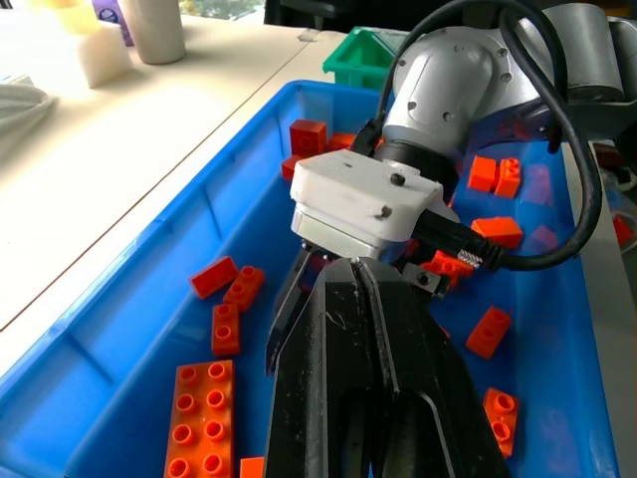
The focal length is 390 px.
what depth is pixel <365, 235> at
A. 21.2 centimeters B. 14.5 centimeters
B.
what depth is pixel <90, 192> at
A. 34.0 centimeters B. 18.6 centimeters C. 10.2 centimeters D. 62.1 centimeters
A.
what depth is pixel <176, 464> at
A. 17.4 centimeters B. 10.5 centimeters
A.
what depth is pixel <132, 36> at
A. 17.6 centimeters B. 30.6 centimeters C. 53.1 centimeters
C.
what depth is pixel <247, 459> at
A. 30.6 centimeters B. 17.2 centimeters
B.
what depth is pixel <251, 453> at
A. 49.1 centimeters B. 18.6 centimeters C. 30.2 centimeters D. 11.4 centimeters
B.
